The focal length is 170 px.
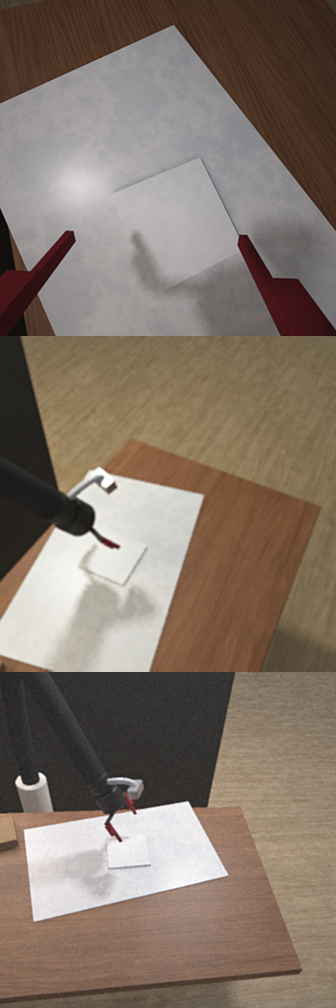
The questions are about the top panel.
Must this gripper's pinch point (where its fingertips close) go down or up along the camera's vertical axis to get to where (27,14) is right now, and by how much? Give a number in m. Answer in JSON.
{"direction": "up", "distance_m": 0.270}

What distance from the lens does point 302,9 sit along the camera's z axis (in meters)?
0.268

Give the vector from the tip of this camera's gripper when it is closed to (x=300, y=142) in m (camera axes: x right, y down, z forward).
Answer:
(0.181, -0.080, 0.103)

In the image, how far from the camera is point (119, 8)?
0.821 feet

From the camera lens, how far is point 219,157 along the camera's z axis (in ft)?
0.666

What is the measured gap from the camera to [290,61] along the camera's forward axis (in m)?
0.244

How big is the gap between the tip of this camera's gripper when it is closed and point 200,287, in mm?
105

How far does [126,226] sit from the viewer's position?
0.573 feet

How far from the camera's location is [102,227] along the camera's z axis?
179mm

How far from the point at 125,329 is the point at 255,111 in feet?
0.944

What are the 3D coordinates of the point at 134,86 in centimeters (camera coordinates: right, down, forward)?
(-4.5, -10.8, 21.9)

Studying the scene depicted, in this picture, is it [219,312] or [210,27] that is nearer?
[219,312]

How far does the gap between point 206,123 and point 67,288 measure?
0.776 ft

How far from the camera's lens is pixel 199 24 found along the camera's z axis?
0.251m

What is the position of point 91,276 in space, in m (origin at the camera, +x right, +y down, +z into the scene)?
(-0.078, 0.110, 0.168)

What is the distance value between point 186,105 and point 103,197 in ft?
0.504

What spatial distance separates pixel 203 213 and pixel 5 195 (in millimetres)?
218

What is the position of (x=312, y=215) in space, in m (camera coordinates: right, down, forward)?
(0.168, 0.056, 0.193)

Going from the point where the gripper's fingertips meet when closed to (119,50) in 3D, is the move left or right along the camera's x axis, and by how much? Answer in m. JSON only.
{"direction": "left", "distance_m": 0.060}

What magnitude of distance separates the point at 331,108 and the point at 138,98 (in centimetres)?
26.5

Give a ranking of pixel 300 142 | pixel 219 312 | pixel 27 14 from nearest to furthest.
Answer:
pixel 219 312 → pixel 300 142 → pixel 27 14

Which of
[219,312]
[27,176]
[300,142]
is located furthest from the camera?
[300,142]

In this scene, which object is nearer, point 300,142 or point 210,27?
point 300,142

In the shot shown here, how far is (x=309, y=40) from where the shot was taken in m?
0.255

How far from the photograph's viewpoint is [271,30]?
0.255m

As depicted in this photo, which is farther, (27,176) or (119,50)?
(119,50)

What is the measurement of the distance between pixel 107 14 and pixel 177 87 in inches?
6.32
